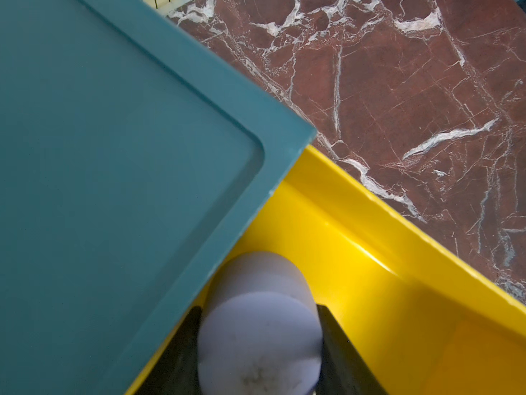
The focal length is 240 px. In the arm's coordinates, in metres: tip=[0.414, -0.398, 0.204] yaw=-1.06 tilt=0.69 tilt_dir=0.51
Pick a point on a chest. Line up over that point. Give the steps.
Chest: at (62, 150)
Going straight down, the gripper lands at: (258, 314)
Offset right in the picture: about -0.059 m
Offset up in the picture: about 0.052 m
Picture right, in the arm's axes = (cos(yaw), sin(yaw)) = (cos(-1.06), sin(-1.06)) = (0.489, -0.872)
Picture up, in the arm's axes = (-sin(yaw), cos(yaw)) = (0.872, 0.489)
Move = offset right * picture right + offset up * picture up = -0.059 * (0.489, -0.872) + 0.052 * (0.872, 0.489) = (0.016, 0.077) m
Target = tip + move = (0.414, -0.398) + (0.016, 0.077) = (0.430, -0.321) m
Length of the move = sqrt(0.016^2 + 0.077^2) = 0.079 m
Already lined up (within 0.02 m)? 0.079 >= 0.02, so no
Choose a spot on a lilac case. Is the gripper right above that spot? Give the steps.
Lilac case: at (258, 352)
Going straight down, the gripper lands at: (258, 314)
Offset right in the picture: about 0.000 m
Offset up in the picture: about -0.004 m
Picture right, in the arm's axes = (cos(yaw), sin(yaw)) = (cos(-1.06), sin(-1.06)) = (0.489, -0.872)
Picture up, in the arm's axes = (-sin(yaw), cos(yaw)) = (0.872, 0.489)
Move = offset right * picture right + offset up * picture up = 0.000 * (0.489, -0.872) + (-0.004) * (0.872, 0.489) = (-0.003, -0.002) m
Target = tip + move = (0.414, -0.398) + (-0.003, -0.002) = (0.411, -0.400) m
Length of the move = sqrt((-0.003)^2 + (-0.002)^2) = 0.004 m
Lined up (within 0.02 m)? 0.004 < 0.02, so yes
